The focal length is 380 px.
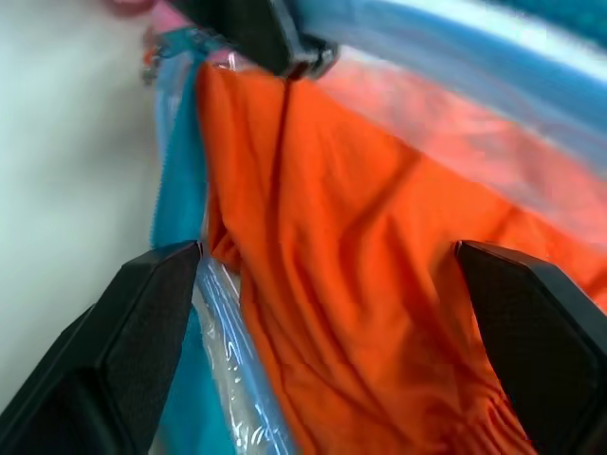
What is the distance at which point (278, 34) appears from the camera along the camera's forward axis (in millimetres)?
66

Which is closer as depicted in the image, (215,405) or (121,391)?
(121,391)

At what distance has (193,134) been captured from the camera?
0.100m

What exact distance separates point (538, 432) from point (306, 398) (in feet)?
0.155

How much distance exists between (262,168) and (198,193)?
1.9 cm

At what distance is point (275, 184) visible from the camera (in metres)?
0.096

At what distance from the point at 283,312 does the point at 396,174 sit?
0.046 m

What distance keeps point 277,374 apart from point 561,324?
0.060 m

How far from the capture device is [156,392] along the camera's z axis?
0.072 m

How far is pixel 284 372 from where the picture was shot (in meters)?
0.092

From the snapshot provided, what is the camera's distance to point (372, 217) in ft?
0.309

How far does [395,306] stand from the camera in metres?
0.093

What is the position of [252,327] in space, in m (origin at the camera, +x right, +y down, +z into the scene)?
(-0.011, 0.025, 0.093)

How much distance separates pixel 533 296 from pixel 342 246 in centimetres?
4.2

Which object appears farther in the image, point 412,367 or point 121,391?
point 412,367

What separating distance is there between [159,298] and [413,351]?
0.199 feet

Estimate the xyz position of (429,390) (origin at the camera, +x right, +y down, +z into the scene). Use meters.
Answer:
(0.031, 0.039, 0.088)

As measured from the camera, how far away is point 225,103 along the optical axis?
3.85 inches

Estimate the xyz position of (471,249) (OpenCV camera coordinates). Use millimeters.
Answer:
(41, 5, 89)

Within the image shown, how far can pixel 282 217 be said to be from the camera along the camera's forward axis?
0.307 ft
